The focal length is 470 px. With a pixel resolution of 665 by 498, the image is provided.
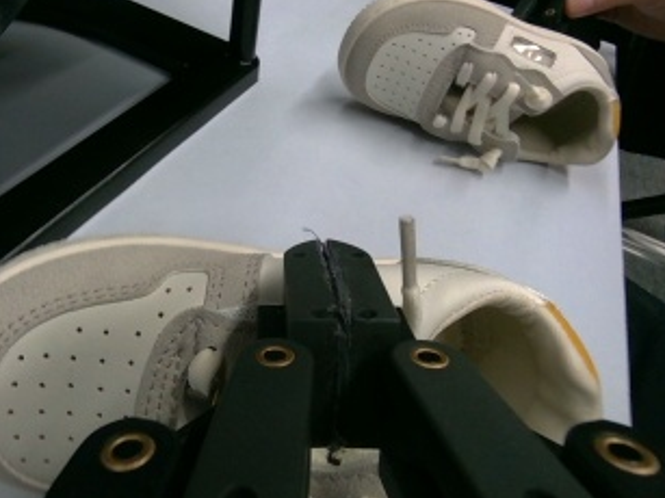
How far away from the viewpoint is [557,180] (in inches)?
11.72

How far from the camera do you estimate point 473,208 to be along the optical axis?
0.862ft

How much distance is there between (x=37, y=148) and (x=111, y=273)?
0.161m

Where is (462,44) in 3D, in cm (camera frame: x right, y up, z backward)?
(6.7, 10.6, -25.1)

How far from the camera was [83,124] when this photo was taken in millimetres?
233

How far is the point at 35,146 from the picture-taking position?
0.707 ft

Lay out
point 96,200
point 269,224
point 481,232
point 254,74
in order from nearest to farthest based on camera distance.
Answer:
point 96,200, point 269,224, point 481,232, point 254,74

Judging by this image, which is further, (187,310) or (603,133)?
(603,133)

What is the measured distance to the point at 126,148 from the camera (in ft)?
0.699

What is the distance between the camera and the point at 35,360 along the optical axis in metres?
0.091

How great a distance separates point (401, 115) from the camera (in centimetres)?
28.4

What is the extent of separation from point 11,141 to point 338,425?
0.223 m

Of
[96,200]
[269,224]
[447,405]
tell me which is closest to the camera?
[447,405]

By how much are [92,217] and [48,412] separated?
0.125 meters

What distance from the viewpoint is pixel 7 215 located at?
0.566 feet

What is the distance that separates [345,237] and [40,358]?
0.507 ft

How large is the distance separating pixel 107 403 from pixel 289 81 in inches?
9.99

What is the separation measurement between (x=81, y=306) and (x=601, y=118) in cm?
28.1

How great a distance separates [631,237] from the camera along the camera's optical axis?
140.7cm

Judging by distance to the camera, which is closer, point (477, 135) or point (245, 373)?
point (245, 373)

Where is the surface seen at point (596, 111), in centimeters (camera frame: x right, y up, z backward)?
(14.4, 7.6, -27.4)

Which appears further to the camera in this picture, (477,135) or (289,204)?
(477,135)

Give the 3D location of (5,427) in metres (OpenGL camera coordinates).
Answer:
(-0.067, -0.037, -0.089)
